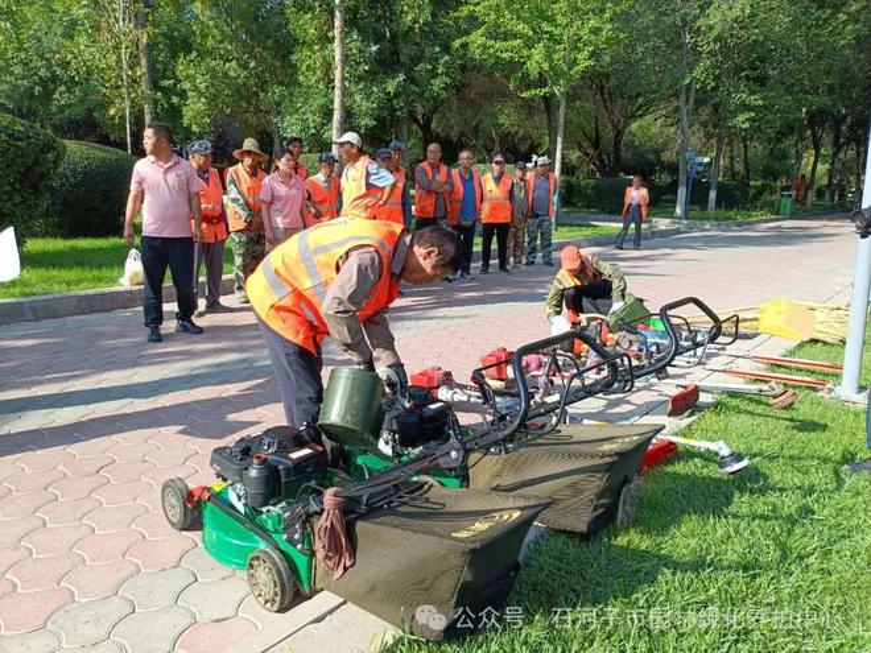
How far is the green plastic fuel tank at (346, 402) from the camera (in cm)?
290.4
